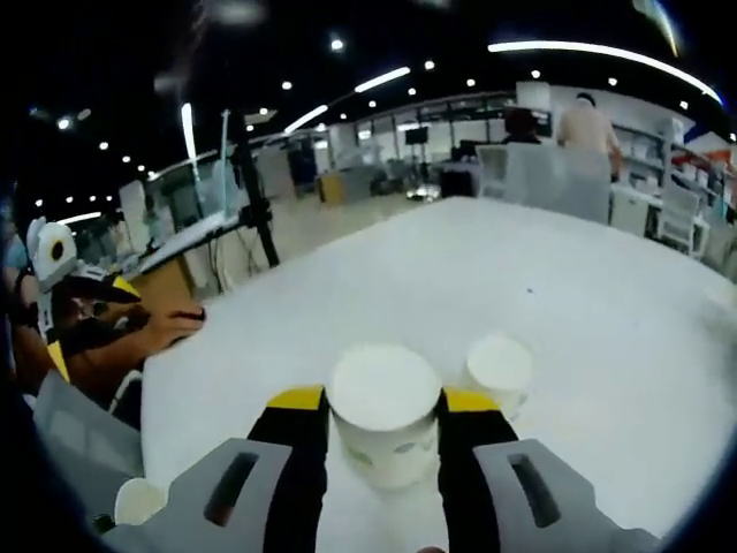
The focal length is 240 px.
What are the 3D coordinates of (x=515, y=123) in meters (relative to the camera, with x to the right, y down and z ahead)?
(1.436, -1.675, 1.924)

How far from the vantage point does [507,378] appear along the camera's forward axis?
13.3 centimetres

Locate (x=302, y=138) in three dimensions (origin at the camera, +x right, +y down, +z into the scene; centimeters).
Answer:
(-181.7, -329.3, 479.0)

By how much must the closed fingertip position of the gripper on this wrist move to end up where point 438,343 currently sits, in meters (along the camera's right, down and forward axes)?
(0.057, 0.020, 0.152)

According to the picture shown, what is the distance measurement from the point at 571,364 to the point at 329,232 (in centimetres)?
360.4

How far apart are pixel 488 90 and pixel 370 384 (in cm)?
584.8

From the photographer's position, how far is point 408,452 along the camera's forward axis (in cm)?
9.6

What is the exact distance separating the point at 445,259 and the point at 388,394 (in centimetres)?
40.9

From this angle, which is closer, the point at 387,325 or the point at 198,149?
the point at 387,325

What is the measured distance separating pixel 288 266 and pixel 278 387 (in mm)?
364

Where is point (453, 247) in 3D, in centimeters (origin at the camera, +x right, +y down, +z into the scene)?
(16.1, -7.5, 52.6)

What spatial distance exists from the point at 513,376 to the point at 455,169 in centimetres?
455.0

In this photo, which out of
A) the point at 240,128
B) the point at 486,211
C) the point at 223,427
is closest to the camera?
the point at 223,427

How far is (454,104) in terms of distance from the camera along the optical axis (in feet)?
13.75

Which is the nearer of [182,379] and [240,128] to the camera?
[182,379]

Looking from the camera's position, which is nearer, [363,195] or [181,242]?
[181,242]

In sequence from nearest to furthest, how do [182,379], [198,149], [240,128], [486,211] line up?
[182,379] < [240,128] < [486,211] < [198,149]

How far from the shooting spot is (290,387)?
24.5 centimetres

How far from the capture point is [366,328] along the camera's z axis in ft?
1.06

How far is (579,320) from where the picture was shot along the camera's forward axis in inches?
10.10

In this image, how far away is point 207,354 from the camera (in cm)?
30.3

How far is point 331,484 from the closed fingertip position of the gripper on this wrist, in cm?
12.4

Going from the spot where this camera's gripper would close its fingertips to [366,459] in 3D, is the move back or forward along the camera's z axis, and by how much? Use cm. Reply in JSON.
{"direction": "back", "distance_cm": 2.8}

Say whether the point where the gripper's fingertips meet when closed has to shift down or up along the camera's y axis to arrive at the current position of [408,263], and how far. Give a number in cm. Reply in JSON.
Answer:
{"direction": "up", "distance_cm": 9.0}

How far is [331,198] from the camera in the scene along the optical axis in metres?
4.90

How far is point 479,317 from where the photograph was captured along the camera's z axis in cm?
30.9

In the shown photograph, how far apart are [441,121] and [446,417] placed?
229.82 inches
